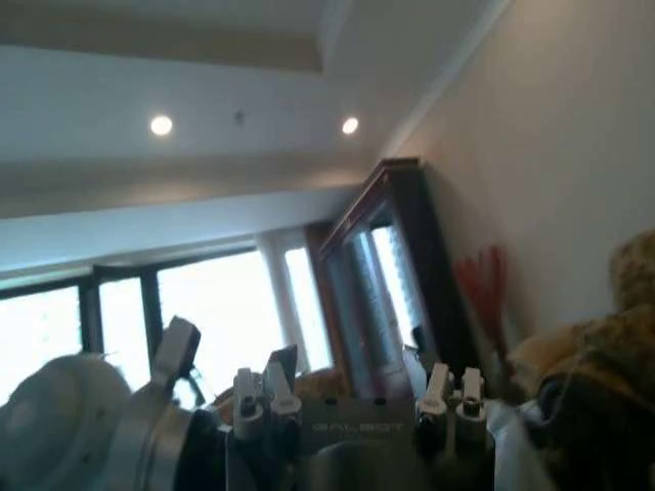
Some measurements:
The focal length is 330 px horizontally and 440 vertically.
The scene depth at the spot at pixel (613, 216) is 181 centimetres.
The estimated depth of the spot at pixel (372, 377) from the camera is 342 centimetres.
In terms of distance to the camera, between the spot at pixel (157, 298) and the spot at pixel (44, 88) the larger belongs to the spot at pixel (157, 298).
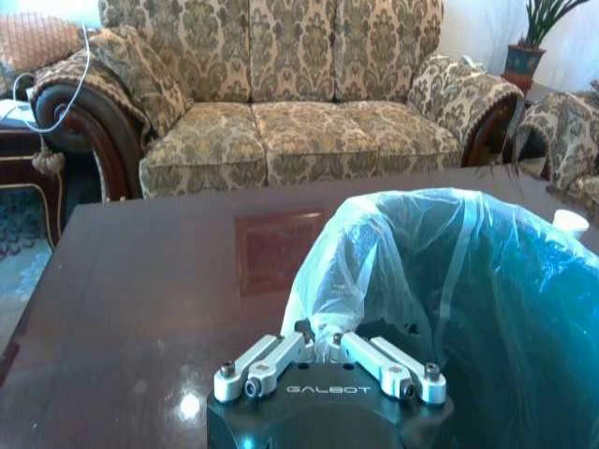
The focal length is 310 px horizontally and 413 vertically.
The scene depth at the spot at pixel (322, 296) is 22 centimetres.
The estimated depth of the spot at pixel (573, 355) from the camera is 24 centimetres.
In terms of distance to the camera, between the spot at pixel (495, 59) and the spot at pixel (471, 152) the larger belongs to the spot at pixel (495, 59).
